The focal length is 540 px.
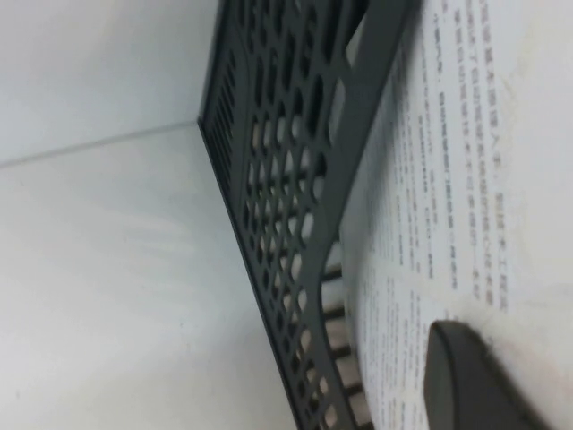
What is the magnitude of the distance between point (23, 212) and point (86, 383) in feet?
0.397

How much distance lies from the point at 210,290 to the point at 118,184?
101 millimetres

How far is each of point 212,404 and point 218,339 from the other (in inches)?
1.65

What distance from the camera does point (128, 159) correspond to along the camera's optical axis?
0.395 m

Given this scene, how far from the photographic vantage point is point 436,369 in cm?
10.5

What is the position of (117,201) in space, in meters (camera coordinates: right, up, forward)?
(-0.117, 0.015, 0.384)

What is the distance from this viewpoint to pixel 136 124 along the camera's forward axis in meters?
0.389

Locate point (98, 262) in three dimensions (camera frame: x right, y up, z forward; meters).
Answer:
(-0.125, -0.028, 0.367)

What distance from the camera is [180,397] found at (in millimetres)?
353

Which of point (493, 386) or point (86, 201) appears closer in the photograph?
point (493, 386)

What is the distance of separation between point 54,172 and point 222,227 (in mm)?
122

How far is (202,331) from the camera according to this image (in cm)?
36.9

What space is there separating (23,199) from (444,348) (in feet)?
1.112

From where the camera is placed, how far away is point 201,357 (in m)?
0.363

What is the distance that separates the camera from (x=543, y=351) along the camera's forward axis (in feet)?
0.282

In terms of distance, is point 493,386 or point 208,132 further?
point 208,132

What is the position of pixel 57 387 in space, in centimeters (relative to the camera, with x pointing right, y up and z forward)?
(-13.9, -10.2, 33.7)

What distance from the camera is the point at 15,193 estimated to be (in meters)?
0.367

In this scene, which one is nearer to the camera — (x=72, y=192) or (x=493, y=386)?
(x=493, y=386)

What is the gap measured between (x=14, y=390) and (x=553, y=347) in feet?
1.088

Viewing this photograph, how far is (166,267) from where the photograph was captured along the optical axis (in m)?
0.378
